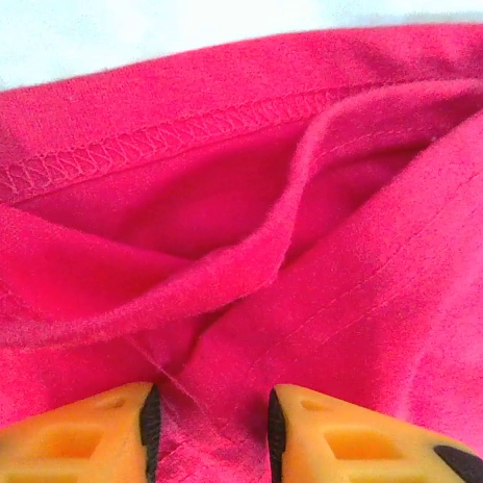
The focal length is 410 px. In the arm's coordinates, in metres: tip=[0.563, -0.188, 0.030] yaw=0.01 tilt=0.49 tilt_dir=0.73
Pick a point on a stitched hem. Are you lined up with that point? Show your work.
Stitched hem: at (146, 136)
Where the gripper would land: (214, 402)
Gap right in the picture ≈ -0.013 m
Gap up in the picture ≈ 0.059 m
Picture right, in the arm's axes = (cos(yaw), sin(yaw)) = (cos(0.01), sin(0.01)) = (1.000, 0.010)
Picture up, in the arm's axes = (-sin(yaw), cos(yaw)) = (-0.010, 1.000)
Move = gap right * picture right + gap up * picture up = -0.013 * (1.000, 0.010) + 0.059 * (-0.010, 1.000) = (-0.014, 0.059) m
Target = tip + move = (0.563, -0.188) + (-0.014, 0.059) = (0.549, -0.129) m
Distance to move = sqrt((-0.014)^2 + 0.059^2) = 0.061 m
Lined up (within 0.02 m)? 0.061 >= 0.02, so no
